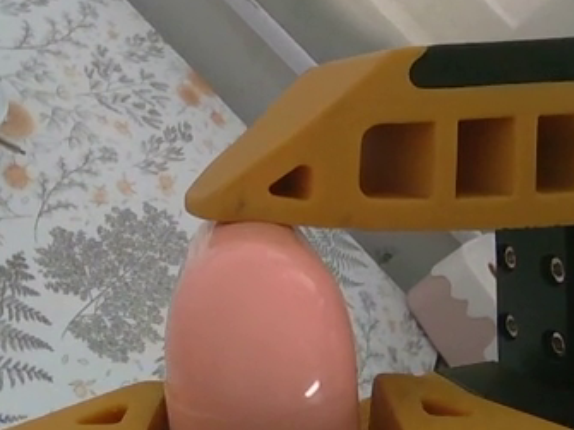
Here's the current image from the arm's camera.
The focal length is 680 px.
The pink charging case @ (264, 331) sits 7 cm from the camera.
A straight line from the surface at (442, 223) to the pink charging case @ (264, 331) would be 4 cm long.
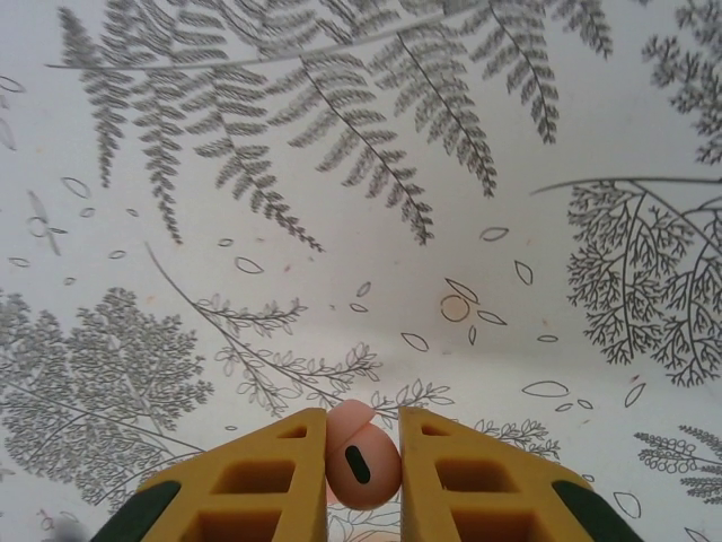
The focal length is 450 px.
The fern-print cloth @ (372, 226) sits 12 cm from the camera.
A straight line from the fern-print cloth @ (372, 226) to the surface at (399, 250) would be 1 cm long.
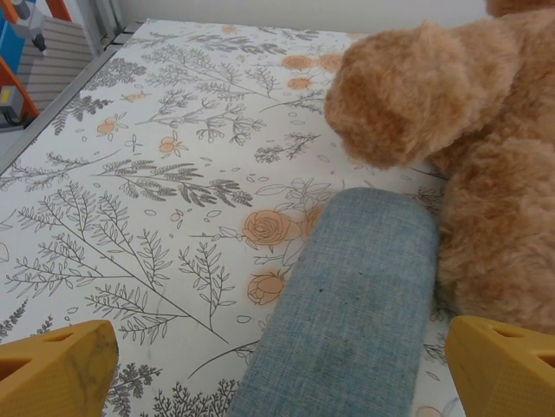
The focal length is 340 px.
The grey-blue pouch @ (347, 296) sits 14 cm from the camera.
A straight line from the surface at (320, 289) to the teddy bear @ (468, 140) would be 13 cm long.
